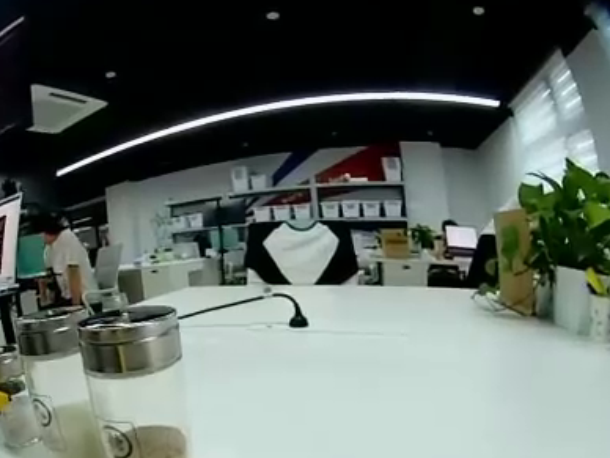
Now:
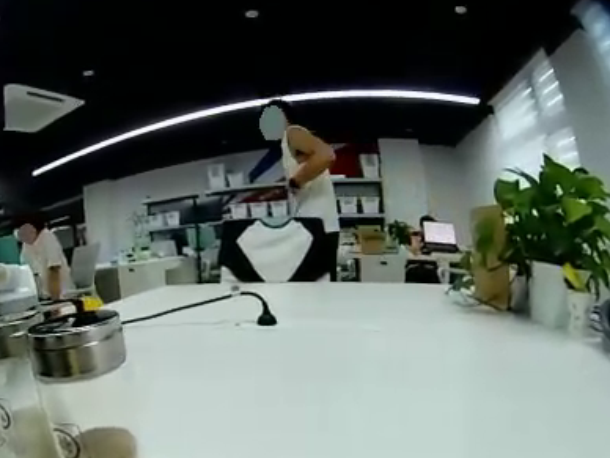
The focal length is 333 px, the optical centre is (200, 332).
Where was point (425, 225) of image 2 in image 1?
[447, 230]
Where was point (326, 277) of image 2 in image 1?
[353, 281]
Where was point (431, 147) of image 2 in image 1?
[452, 150]
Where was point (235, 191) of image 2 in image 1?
[258, 193]
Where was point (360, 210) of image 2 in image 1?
[383, 213]
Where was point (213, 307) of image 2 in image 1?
[245, 308]
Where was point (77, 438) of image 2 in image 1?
[130, 435]
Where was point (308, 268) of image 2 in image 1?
[334, 271]
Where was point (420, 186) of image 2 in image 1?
[442, 190]
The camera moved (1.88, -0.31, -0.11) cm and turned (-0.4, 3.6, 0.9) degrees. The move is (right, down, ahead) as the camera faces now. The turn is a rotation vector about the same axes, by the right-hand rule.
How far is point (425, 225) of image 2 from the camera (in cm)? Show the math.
Match in image 1: (447, 230)
Lens distortion: too large to triangulate
Depth by eye: about 250.3 cm
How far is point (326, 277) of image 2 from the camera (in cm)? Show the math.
Match in image 1: (353, 281)
Lens distortion: too large to triangulate
Depth by eye: about 127.1 cm
